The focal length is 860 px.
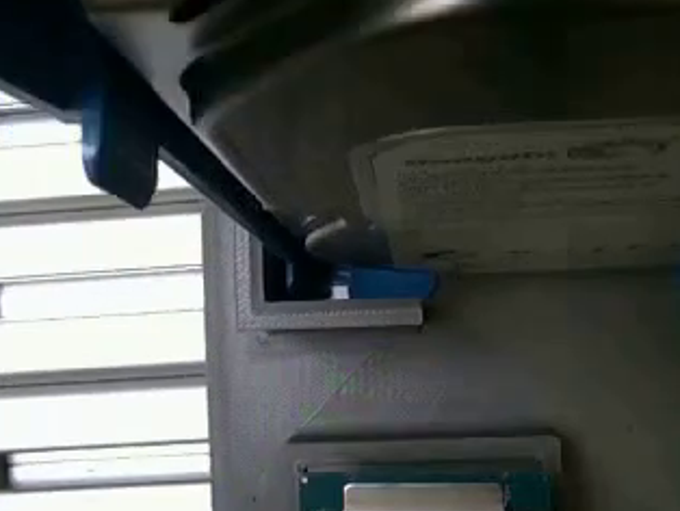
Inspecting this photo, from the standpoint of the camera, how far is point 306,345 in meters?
0.185

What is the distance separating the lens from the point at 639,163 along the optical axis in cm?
7.8

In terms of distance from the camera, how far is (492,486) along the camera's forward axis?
0.151 meters

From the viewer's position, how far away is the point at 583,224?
115 millimetres

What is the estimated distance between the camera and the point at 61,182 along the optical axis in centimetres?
19.9

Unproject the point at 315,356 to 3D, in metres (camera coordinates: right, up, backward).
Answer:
(-0.005, -0.022, -0.185)

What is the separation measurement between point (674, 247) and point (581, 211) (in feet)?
0.160

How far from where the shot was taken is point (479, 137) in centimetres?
6.7

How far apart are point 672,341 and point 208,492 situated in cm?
10.7

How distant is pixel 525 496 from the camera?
0.488ft

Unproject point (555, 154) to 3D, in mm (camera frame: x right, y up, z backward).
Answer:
(18, 9, -74)

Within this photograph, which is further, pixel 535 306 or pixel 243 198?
pixel 535 306

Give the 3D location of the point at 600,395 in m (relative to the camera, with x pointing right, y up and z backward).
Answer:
(0.056, -0.030, -0.180)

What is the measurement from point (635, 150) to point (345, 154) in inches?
0.97

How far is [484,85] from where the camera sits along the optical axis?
5.4 centimetres

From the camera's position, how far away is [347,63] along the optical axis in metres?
0.051

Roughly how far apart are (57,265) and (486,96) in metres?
0.160

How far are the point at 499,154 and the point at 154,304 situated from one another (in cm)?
13.6

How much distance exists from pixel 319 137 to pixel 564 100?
0.019 metres

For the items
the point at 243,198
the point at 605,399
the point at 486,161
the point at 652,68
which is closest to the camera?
the point at 652,68

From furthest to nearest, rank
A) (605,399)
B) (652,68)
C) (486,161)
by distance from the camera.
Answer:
(605,399)
(486,161)
(652,68)

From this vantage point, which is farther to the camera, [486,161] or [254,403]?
[254,403]

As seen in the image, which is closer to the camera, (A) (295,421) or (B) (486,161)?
(B) (486,161)
